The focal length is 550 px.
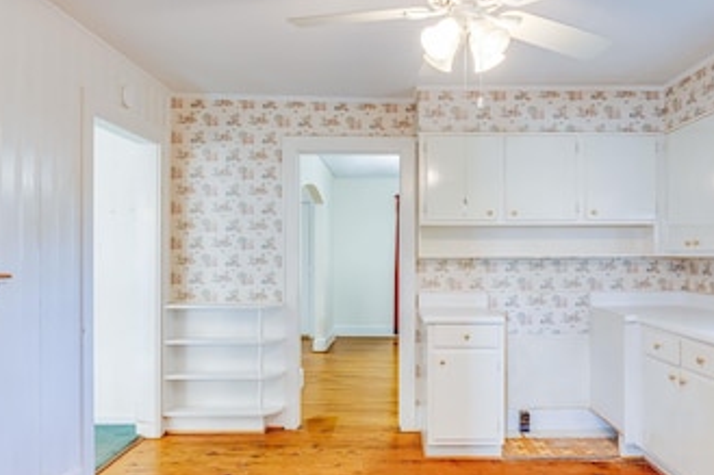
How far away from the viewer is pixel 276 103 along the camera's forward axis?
4.04 m

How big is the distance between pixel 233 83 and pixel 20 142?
5.16 ft

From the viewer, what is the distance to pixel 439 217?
3598mm

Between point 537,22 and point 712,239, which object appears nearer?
point 537,22

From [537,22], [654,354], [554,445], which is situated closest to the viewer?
[537,22]

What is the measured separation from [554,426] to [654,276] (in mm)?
1245

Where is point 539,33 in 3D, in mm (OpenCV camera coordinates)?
(698, -769, 2085)

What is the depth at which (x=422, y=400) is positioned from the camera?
3.84 m

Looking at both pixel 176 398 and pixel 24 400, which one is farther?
pixel 176 398

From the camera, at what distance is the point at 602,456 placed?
324 centimetres

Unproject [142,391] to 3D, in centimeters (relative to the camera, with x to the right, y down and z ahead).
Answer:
(-147, 107, 387)

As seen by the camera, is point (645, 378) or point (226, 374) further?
point (226, 374)

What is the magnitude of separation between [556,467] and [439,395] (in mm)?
792

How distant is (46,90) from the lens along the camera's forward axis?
2.64m

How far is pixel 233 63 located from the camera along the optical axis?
3370 millimetres

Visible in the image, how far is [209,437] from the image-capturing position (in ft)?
12.5

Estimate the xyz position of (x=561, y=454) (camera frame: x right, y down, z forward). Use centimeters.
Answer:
(127, 134, 330)

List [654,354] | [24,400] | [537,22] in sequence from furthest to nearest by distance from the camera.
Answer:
[654,354] > [24,400] > [537,22]

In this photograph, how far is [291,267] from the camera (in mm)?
4015

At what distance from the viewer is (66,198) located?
9.11ft

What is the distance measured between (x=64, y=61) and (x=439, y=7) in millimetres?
1878

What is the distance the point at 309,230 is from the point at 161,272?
313 cm

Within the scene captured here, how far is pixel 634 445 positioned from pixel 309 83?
9.99 ft
